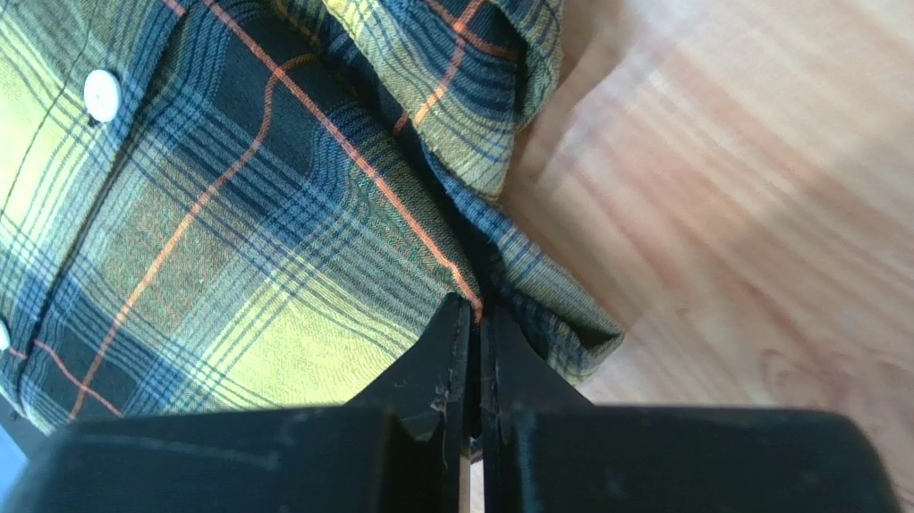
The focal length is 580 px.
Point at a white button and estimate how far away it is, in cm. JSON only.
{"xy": [102, 88], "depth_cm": 14.5}
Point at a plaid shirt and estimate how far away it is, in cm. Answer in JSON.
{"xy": [214, 246], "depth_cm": 15.3}
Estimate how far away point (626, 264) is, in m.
0.136
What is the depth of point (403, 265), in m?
0.140
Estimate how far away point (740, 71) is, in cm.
10.9
